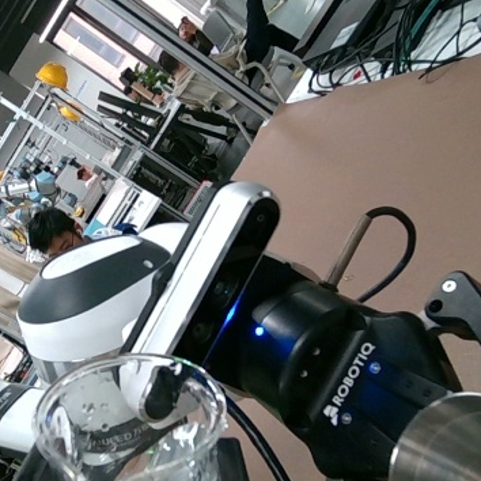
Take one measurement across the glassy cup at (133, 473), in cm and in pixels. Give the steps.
Physical span ≈ 4.2 cm
Endpoints: (59, 473), (218, 473)
Span in the image = 218 - 59 = 159 px
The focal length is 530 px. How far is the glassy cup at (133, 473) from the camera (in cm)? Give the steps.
Distance from the camera = focal length * physical span / span in the image = 530 * 4.2 / 159 = 14.0 cm
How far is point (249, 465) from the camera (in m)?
0.647
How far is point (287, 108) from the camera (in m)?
1.328
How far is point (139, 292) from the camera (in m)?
0.325
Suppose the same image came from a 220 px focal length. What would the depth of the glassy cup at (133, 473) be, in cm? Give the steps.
Distance from the camera = focal length * physical span / span in the image = 220 * 4.2 / 159 = 5.8 cm
